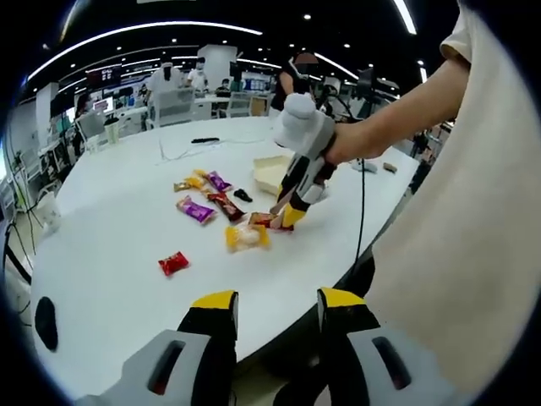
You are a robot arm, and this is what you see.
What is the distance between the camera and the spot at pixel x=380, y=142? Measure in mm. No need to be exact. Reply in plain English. Depth: 207 millimetres.
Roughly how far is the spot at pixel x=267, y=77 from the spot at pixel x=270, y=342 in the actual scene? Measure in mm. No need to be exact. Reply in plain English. About 6269 millimetres apart.
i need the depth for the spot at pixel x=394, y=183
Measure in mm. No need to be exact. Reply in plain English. Estimated at 648 millimetres.
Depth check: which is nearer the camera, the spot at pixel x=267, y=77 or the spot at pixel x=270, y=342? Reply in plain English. The spot at pixel x=270, y=342 is in front.
